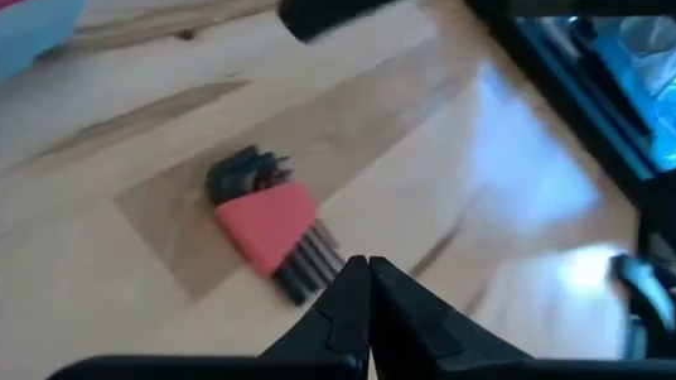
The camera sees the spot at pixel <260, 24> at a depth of 0.215 meters.
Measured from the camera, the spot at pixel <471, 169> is 0.264 meters away.
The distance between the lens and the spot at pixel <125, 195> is 0.133 meters.
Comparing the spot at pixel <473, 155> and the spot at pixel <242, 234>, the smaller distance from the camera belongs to the spot at pixel <242, 234>.
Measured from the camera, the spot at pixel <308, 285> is 0.156 meters away.
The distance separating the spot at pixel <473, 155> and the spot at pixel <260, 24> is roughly 0.155 meters.
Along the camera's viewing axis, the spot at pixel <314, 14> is 0.128 meters out.
